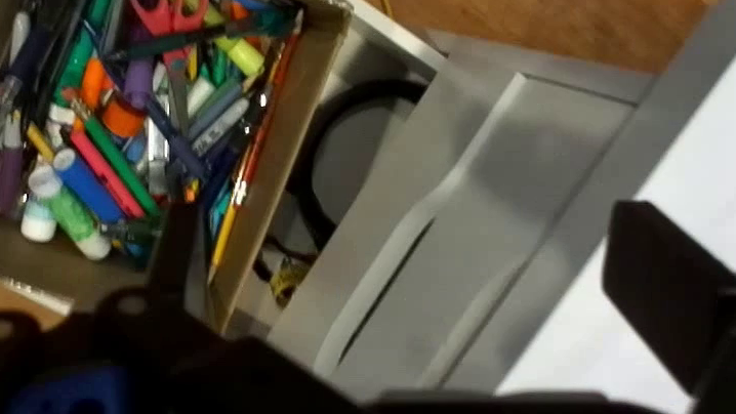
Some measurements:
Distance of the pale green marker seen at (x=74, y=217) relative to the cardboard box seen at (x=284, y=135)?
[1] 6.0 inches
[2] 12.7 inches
[1] 6.0 inches
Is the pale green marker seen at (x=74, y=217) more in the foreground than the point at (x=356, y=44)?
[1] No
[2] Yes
[2] Yes
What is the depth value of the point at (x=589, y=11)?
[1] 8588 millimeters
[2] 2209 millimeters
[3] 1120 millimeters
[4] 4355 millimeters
[3] 1120 millimeters
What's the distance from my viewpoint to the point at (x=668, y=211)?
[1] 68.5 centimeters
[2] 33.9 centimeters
[2] 33.9 centimeters
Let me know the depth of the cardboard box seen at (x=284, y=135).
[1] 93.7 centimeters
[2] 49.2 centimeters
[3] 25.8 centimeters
[2] 49.2 centimeters
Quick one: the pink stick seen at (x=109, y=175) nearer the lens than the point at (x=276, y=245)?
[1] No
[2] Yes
[2] Yes
